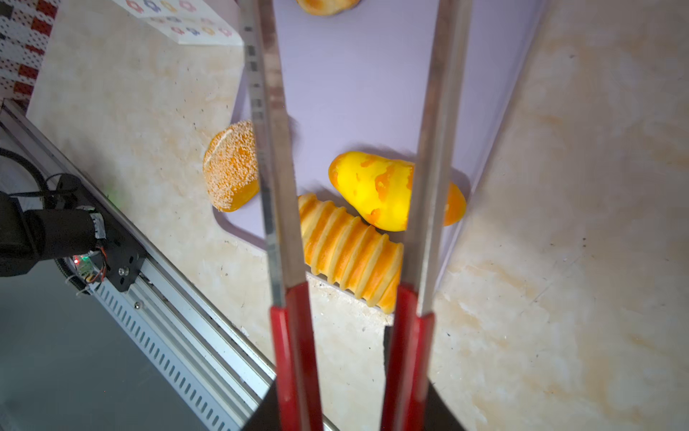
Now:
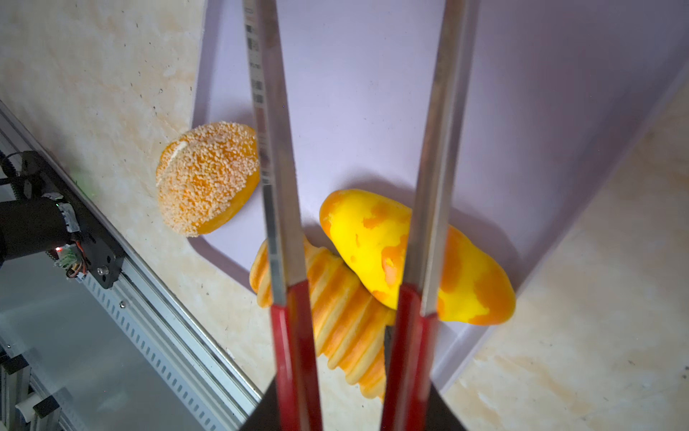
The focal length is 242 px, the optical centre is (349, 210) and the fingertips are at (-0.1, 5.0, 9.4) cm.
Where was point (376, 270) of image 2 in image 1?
[372, 195]
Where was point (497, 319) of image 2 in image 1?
[454, 220]
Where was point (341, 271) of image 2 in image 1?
[343, 216]
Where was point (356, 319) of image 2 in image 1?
[356, 246]
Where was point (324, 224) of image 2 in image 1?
[333, 174]
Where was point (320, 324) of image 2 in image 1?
[329, 260]
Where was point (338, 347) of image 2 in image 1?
[344, 270]
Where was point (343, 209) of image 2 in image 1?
[347, 160]
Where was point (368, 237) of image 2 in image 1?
[365, 173]
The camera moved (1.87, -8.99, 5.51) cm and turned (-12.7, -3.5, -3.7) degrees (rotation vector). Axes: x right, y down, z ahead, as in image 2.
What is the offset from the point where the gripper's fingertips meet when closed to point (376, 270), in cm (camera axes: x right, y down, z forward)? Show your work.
Match in image 1: (372, 195)
Lens distortion: small
Without the rotation = (372, 195) rotated by (12.7, 3.5, 3.7) degrees = (391, 141)
Parallax in y = 141 - 270 = -129 px
Pixels from centre = 141 - 210 = -69 px
Depth = (focal length · move down - pixels from centre · move ahead) / parallax = (242 · (-8.99) - (-69) · 5.51) / (-129) = (-2175.58 - (-380.19)) / (-129) = -1795.39 / (-129) = 13.9 cm
Right of the camera ≈ 1.6 cm
Down from the camera ≈ 3.3 cm
Offset = (right, down, depth) - fingertips = (1.6, 3.3, 13.9) - (-0.1, 5.0, 9.4) = (1.7, -1.7, 4.5) cm
Would closing now pinch that exact spot? no
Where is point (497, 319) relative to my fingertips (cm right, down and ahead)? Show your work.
Match in image 1: (454, 220)
Lens distortion: small
Without the rotation = (454, 220) rotated by (12.7, 3.5, 3.7) degrees = (474, 173)
Parallax in y = 173 - 319 = -146 px
Pixels from centre = 173 - 210 = -37 px
Depth = (focal length · move down - pixels from centre · move ahead) / parallax = (242 · (-8.99) - (-37) · 5.51) / (-146) = (-2175.58 - (-203.87)) / (-146) = -1971.71 / (-146) = 13.5 cm
Right of the camera ≈ 8.2 cm
Down from the camera ≈ 5.8 cm
Offset = (right, down, depth) - fingertips = (8.2, 5.8, 13.5) - (-0.1, 5.0, 9.4) = (8.3, 0.8, 4.1) cm
Would closing now pinch that exact spot? no
